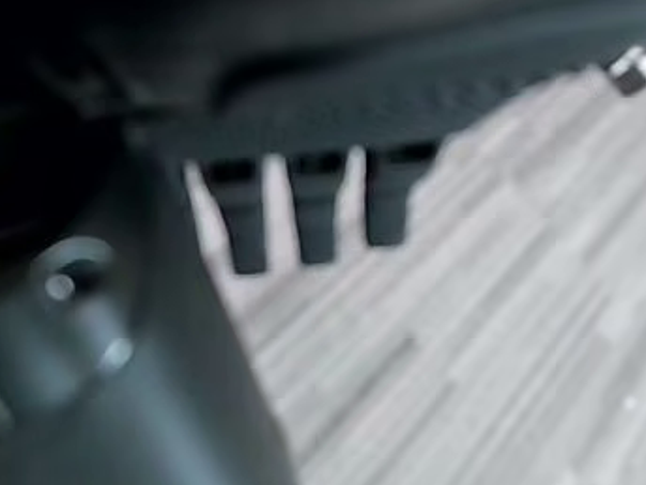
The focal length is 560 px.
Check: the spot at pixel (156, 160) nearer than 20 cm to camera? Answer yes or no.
yes
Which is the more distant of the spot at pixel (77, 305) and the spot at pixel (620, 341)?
the spot at pixel (620, 341)
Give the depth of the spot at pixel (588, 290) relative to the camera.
70.7 cm
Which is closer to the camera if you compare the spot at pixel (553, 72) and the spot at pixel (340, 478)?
the spot at pixel (553, 72)
